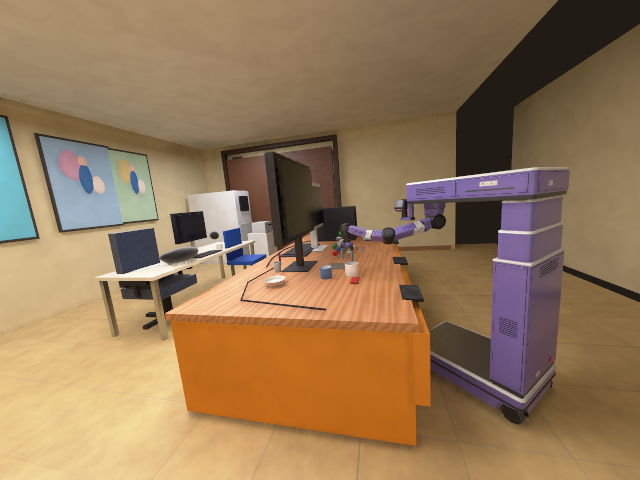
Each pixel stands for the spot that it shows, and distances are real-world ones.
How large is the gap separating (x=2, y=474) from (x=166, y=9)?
3297 mm

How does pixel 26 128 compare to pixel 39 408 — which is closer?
pixel 39 408

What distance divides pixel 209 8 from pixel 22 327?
4523 millimetres

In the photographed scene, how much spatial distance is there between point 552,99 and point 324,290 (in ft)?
17.263

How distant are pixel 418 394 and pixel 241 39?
3.294 m

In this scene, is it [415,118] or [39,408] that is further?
[415,118]

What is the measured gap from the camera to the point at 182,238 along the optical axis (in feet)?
10.442

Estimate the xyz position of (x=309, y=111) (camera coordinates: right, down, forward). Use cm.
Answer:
(-19.5, -238.7, 451.4)

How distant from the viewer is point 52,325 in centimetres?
323.7

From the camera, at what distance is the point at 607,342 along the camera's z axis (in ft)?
6.637

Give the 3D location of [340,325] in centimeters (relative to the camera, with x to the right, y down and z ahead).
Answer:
(10.7, 44.6, 126.7)

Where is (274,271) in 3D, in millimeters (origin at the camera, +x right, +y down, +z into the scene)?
(-428, 297, 2288)

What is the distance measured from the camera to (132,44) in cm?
237.5

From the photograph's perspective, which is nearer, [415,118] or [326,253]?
[326,253]

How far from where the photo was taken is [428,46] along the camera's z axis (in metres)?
2.797

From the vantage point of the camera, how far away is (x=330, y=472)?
122.4 centimetres

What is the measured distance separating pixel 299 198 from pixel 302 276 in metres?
0.700

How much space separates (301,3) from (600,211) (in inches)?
173.67

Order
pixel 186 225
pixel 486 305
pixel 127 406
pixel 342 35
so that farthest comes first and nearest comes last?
pixel 186 225 → pixel 486 305 → pixel 342 35 → pixel 127 406

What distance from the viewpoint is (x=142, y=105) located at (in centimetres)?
371.2

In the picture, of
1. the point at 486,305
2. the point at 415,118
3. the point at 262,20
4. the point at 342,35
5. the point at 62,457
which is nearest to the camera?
the point at 62,457

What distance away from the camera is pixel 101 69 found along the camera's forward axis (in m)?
2.733

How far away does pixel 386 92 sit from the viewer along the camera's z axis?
12.971 feet
